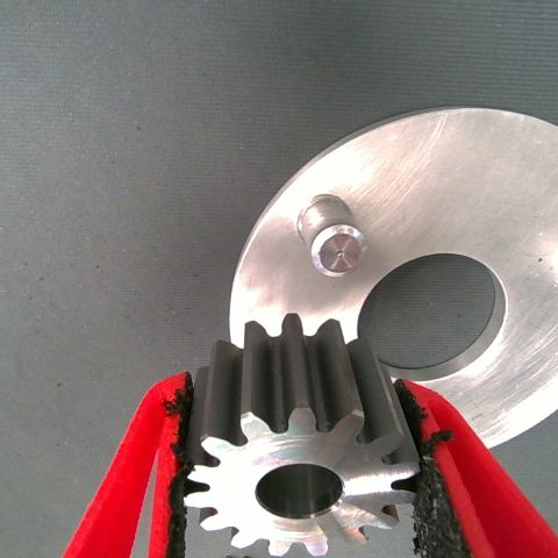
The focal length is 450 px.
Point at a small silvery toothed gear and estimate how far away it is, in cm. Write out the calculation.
Position in the image: (302, 453)
Edges: (189, 431), (412, 439)
Size in the image = sqrt((412 - 189)^2 + (439 - 431)^2) = 223 px
Real size ≈ 3.9 cm
Distance = focal length * real size / size in the image = 450 * 3.9 / 223 = 7.9 cm
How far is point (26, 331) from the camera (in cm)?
15.8
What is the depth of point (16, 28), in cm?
11.8
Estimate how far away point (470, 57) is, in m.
0.125
